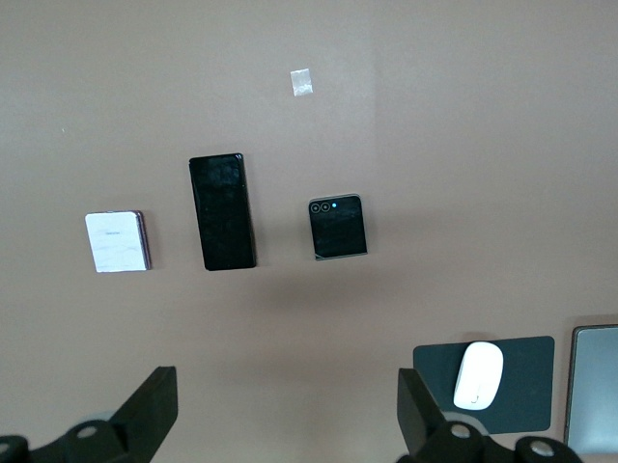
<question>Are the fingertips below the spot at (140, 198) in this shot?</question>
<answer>yes</answer>
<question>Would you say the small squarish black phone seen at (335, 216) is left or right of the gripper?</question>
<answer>right</answer>
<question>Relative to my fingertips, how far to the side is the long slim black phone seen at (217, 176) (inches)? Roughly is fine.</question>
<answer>left by 5 inches</answer>
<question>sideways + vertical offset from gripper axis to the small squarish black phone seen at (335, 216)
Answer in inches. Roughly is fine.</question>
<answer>right by 2 inches / up by 2 inches</answer>
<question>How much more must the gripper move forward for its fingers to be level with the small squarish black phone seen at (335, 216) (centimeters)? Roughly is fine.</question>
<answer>34 centimeters</answer>
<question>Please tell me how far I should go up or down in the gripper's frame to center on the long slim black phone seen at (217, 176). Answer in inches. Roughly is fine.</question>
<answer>up by 4 inches</answer>
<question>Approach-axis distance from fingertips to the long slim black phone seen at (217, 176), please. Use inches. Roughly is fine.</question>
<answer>13 inches</answer>
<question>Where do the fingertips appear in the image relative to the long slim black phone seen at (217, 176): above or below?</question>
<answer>below</answer>
